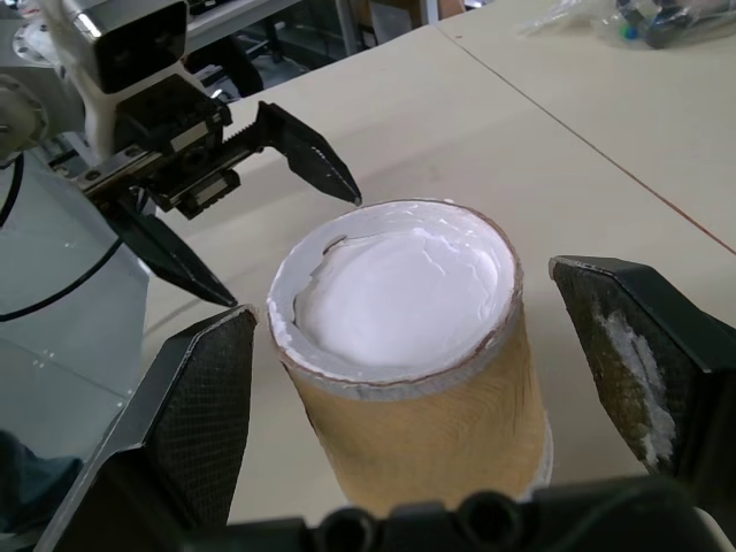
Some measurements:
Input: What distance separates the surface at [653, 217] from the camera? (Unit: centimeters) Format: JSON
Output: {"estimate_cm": 27.5}
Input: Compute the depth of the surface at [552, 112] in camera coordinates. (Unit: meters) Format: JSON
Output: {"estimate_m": 0.398}
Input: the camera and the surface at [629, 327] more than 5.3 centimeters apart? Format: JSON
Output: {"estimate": true}
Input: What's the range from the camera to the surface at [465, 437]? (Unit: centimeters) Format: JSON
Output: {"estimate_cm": 8.8}
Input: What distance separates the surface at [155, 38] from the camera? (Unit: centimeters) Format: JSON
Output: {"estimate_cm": 16.8}
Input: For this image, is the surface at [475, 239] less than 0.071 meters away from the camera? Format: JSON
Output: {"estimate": false}
